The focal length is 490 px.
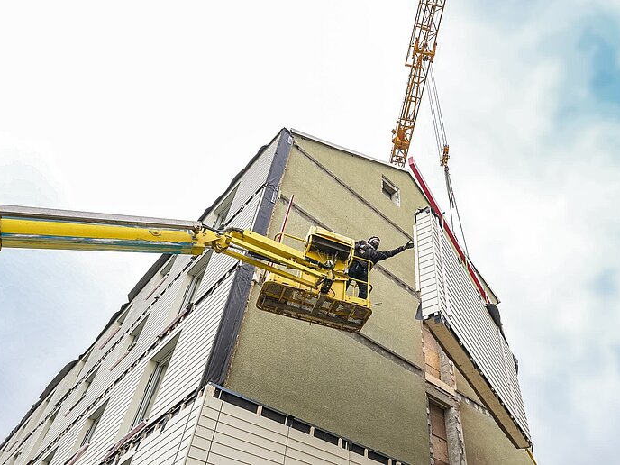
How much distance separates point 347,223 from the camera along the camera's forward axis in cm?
1667

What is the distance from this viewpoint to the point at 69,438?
18.5 meters

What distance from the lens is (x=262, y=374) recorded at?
11.0 m

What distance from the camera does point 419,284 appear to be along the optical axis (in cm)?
1341

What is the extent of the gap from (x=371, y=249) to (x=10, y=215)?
7.01 m

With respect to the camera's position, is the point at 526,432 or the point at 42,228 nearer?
the point at 42,228

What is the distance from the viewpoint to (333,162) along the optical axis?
18201 millimetres

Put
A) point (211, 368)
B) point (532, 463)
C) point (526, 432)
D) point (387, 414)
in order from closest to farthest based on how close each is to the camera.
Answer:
1. point (211, 368)
2. point (387, 414)
3. point (526, 432)
4. point (532, 463)

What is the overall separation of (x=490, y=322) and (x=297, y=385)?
9354 mm

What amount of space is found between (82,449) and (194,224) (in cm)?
1037

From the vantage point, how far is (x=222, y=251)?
33.3ft

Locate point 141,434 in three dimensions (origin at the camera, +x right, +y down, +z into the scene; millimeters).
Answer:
(-3866, 4658, 11470)

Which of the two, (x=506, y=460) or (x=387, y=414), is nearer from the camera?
(x=387, y=414)

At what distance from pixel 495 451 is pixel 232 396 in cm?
1131

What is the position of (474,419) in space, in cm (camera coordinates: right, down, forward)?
(562, 638, 1670)

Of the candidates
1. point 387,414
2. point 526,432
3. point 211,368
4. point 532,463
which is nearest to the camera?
point 211,368

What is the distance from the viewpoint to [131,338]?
68.0 ft

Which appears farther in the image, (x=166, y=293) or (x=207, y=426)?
(x=166, y=293)

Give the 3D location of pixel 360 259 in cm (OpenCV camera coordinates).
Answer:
(111, 58, 1073)

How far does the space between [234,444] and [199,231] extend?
13.6 feet

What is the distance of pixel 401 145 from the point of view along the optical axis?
1820 inches

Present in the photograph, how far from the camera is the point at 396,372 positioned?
14.4 meters

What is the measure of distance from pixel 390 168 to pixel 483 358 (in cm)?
963
